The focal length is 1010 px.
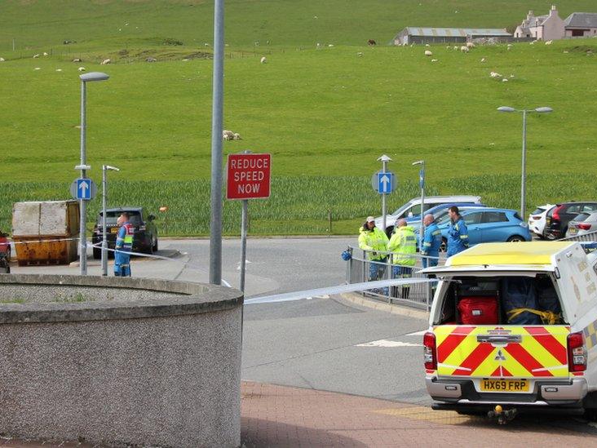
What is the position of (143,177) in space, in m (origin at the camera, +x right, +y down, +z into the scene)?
(-9.25, -2.77, 60.57)

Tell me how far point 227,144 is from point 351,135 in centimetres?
964

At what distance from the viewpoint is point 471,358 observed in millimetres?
10941

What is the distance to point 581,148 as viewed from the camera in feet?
221

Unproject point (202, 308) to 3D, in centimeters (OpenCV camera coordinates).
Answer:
(-77, 68, 820)

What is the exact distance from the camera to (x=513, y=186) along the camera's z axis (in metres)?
55.7

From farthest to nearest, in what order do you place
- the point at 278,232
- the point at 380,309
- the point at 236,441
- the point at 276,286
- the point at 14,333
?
the point at 278,232 → the point at 276,286 → the point at 380,309 → the point at 236,441 → the point at 14,333

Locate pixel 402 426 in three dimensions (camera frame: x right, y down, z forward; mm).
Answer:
(1151, 2239, 11206)

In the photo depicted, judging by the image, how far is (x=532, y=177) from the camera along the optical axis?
58053 millimetres

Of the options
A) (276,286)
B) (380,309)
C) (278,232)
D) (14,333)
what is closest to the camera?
(14,333)

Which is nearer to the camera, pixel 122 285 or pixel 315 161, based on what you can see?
pixel 122 285

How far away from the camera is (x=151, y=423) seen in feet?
25.9

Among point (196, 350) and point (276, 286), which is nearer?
point (196, 350)

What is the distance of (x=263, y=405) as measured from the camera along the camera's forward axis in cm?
1213

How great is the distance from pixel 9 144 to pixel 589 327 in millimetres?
64286

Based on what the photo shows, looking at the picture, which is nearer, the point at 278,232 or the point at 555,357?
the point at 555,357

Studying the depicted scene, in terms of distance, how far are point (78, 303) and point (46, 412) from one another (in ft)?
2.81

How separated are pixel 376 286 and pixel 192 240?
97.4 ft

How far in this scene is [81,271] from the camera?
28644 millimetres

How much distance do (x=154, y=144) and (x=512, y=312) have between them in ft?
199

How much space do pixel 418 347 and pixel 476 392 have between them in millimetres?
5543

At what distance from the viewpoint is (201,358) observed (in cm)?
827

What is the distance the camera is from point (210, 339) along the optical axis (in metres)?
8.36
